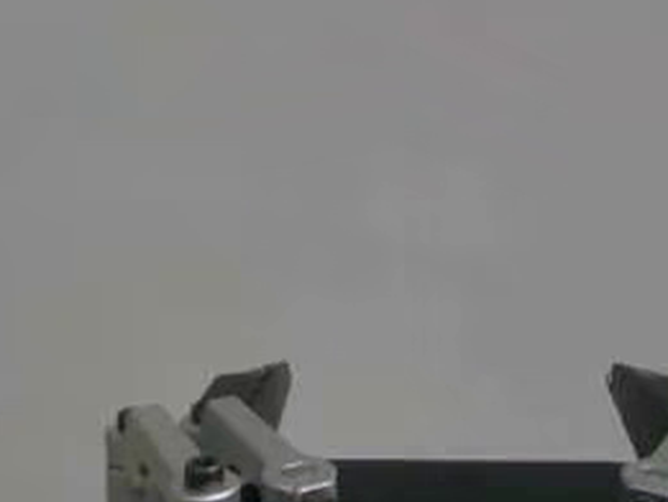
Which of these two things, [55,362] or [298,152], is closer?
[298,152]

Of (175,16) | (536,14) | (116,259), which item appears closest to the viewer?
(536,14)

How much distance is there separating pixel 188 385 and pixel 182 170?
0.451 feet

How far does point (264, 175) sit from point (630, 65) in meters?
0.23

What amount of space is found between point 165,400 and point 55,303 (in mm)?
107

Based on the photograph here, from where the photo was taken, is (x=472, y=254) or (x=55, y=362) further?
(x=55, y=362)

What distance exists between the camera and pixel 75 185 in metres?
0.58

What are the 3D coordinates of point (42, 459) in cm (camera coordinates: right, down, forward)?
(-20.0, 14.2, 61.2)

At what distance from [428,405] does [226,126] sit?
208mm

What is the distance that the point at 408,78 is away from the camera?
0.47 m

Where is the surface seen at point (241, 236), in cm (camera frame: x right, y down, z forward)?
(-5.6, -1.0, 52.9)

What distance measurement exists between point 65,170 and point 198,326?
14.4cm

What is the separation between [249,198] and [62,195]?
14.5 cm

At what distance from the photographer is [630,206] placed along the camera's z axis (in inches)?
17.02

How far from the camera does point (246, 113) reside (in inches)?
20.31

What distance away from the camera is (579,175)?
0.44 m

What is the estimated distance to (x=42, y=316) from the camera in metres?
0.60

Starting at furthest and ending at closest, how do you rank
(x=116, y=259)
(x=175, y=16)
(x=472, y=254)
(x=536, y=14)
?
(x=116, y=259) > (x=175, y=16) > (x=472, y=254) > (x=536, y=14)

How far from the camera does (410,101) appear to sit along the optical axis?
0.47 m

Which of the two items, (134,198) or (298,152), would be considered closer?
(298,152)

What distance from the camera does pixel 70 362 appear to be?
23.40 inches

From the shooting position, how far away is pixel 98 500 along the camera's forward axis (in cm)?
59.6

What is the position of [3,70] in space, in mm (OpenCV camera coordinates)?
(-227, -126, 593)
